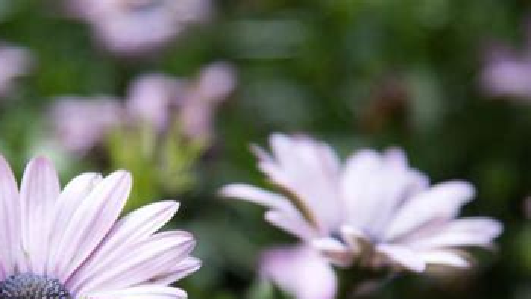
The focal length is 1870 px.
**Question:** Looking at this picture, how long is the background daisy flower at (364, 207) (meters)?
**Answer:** 0.056 m

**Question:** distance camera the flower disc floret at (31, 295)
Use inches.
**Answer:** 12.9 in

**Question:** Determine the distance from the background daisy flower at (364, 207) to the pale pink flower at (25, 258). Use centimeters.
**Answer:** 8.6 cm

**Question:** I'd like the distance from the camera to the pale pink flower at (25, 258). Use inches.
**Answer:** 13.3 in

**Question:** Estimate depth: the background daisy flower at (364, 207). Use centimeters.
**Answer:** 39.1 cm

